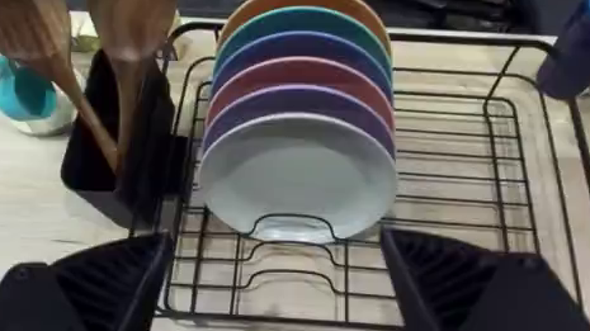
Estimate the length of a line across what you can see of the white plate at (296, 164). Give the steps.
True size ≈ 17.1 cm
Edge pixels: (199, 178), (395, 178)
Apparent size = 395 − 199 = 196 px
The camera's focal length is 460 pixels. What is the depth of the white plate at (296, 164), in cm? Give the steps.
Depth = focal length × true size / apparent size = 460 × 17.1 / 196 = 40.1 cm
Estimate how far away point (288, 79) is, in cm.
36.3
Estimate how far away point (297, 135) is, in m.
0.385
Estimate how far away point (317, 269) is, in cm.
47.3
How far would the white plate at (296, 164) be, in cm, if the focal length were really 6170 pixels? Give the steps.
Depth = focal length × true size / apparent size = 6170 × 17.1 / 196 = 538.3 cm
